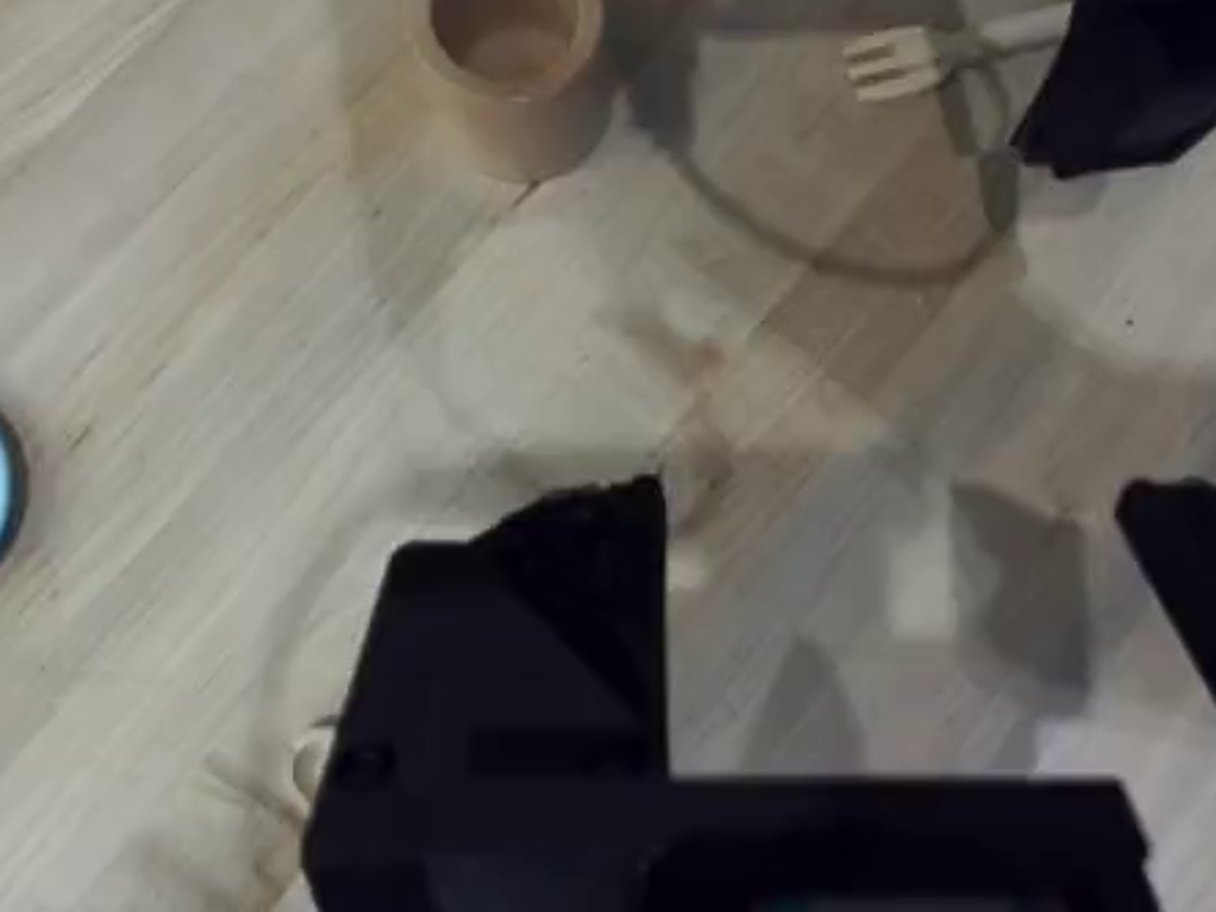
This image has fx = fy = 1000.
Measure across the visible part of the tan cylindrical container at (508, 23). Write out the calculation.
Actual span: about 5.0 cm
Edges: (425, 61), (597, 46)
Span in the image = sqrt((597 - 425)^2 + (61 - 46)^2) = 173 px
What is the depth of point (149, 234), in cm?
33.8
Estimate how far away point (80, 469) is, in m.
0.324
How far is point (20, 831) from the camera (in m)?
0.305
